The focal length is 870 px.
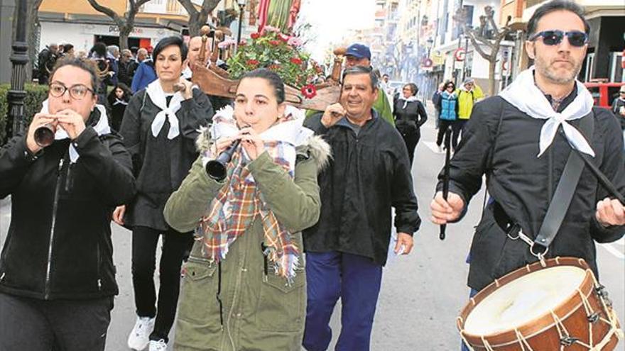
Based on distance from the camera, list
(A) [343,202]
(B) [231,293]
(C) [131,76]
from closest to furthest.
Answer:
(B) [231,293]
(A) [343,202]
(C) [131,76]

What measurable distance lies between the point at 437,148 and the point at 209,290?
20.7 metres

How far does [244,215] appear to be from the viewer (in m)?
3.62

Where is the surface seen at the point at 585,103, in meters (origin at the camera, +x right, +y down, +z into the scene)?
(1.15, -0.30, 3.65)

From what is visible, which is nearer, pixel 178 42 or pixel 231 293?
pixel 231 293

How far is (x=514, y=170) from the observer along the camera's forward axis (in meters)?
3.63

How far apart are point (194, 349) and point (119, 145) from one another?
1.09 metres

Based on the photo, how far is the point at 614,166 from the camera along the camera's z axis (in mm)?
3666

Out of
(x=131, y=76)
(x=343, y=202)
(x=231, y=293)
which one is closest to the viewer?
(x=231, y=293)

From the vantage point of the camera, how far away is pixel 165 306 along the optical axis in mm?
5508

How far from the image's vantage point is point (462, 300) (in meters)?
7.64

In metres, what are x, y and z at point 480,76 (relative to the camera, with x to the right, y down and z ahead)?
(10.97, -6.49, 56.69)

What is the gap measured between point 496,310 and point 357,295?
2.00 metres

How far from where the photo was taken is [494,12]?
183ft

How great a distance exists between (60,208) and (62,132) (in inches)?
12.5

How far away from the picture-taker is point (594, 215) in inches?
140

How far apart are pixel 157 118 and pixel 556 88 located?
8.95 feet

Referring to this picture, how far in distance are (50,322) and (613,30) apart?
31.5m

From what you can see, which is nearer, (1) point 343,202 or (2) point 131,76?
(1) point 343,202

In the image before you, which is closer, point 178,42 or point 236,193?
point 236,193

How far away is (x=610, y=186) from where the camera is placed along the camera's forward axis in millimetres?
3387

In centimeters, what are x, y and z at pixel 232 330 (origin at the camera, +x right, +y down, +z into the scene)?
(-33, 64, 356)

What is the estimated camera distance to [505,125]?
3.68m
